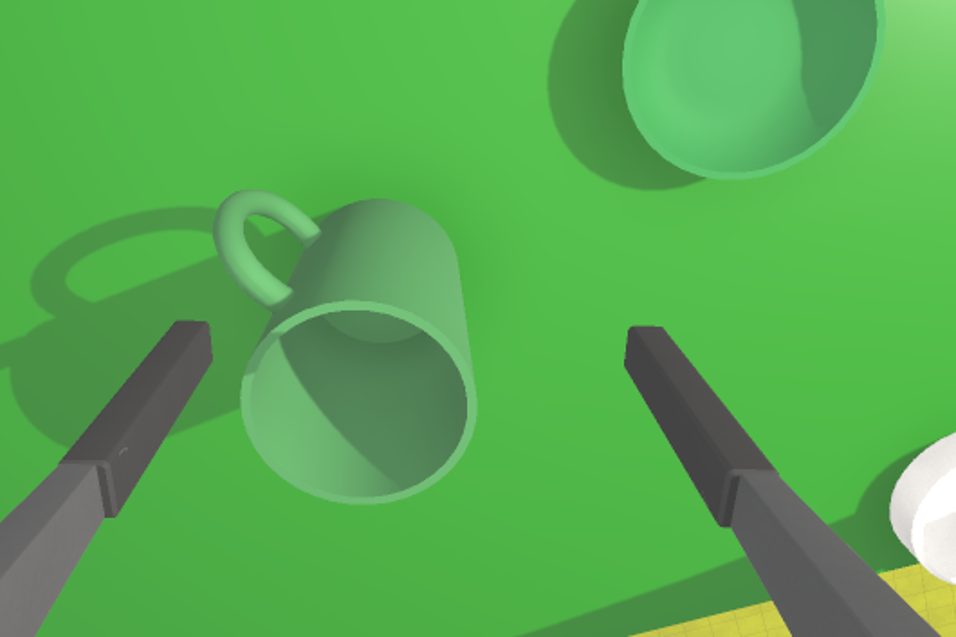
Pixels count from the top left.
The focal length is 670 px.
[request] Which way should I jog the tool to line it up with the mug, left or right?
[reply] Left, no doubt.
[request] How far away along the pointing direction is the mug from the gripper fingertips? (Unit: m)
[reply] 0.146 metres or so.
[request] Compute the x-y correction (gripper frame, no approach) needed to point the gripper at the bowl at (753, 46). (Unit: m)
[reply] Jog 0.135 metres right and 0.049 metres up.
[request] how far to the point at (729, 587) from the fingertips
(Unit: m)
[reply] approx 0.347 metres
[request] I need the distance between the fingertips and the point at (801, 166). (Unit: m)
[reply] It measures 0.242 metres.
